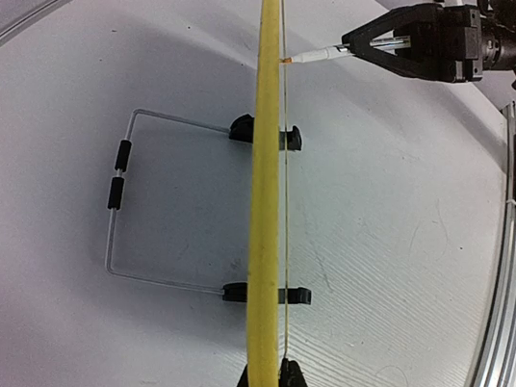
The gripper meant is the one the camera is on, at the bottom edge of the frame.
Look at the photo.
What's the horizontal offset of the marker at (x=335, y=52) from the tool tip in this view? Right 4.5 cm.
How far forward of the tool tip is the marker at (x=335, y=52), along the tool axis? About 19.5 cm.
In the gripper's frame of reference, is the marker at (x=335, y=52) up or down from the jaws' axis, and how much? Up 9.4 cm.
